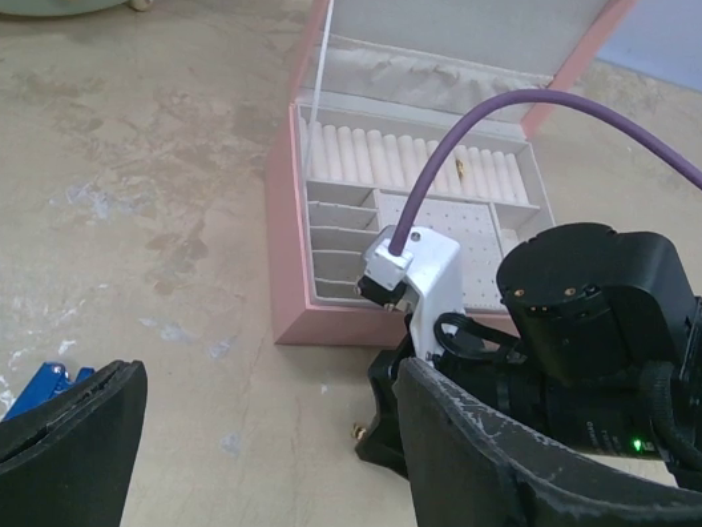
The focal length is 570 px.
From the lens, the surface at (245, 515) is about 380 millimeters away.
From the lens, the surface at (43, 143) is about 434 millimeters away.
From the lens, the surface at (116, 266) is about 416 millimeters away.
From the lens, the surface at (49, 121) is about 444 millimeters away.
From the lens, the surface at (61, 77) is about 465 millimeters away.
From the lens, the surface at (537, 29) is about 464 millimeters away.
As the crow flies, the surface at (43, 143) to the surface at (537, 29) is 400 millimeters.
